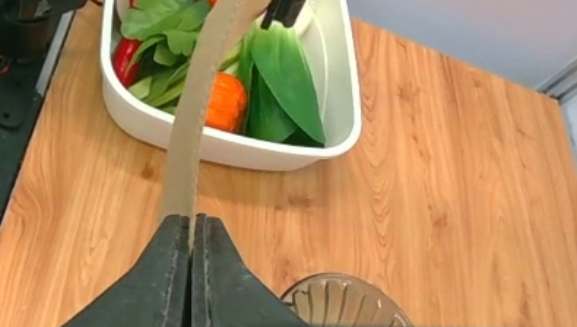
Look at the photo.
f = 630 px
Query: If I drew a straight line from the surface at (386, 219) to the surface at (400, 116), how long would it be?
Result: 0.166 metres
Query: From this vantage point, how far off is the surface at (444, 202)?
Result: 0.777 metres
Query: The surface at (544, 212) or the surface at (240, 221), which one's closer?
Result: the surface at (240, 221)
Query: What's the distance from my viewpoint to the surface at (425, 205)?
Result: 0.760 metres
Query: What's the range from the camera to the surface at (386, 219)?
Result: 0.717 metres
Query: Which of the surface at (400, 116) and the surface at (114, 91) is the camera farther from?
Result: the surface at (400, 116)
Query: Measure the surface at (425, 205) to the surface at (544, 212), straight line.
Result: 0.191 metres
